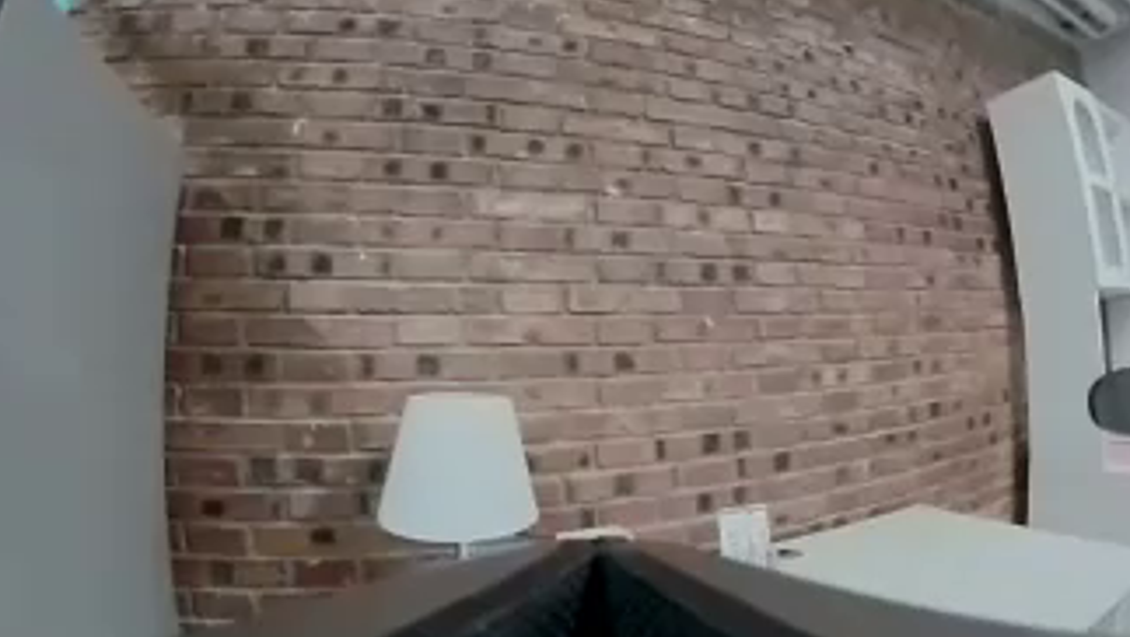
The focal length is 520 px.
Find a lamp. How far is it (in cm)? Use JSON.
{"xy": [456, 488], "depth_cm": 58.0}
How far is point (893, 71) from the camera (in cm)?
129.1
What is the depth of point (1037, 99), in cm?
116.7
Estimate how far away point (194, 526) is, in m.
0.684
